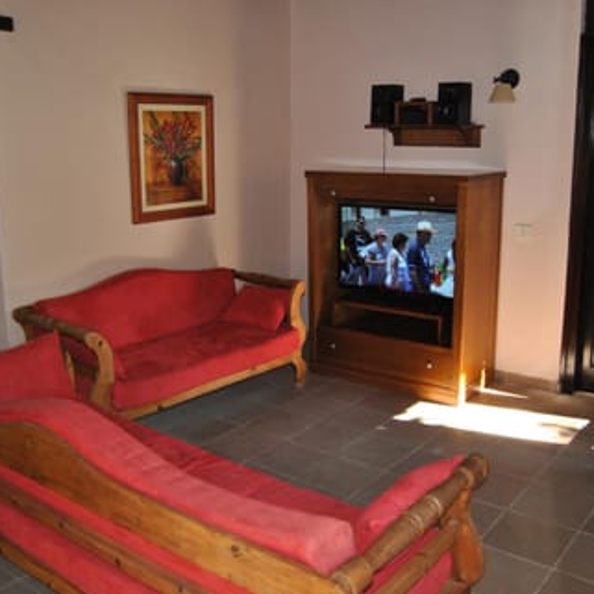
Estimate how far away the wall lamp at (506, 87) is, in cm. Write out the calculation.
Edge pixels: (507, 68), (507, 103)
Real size ≈ 21.6 cm
Apparent size = 103 - 68 = 35 px
Focal length ≈ 760 px
Depth = focal length × real size / apparent size = 760 × 21.6 / 35 = 469.0 cm
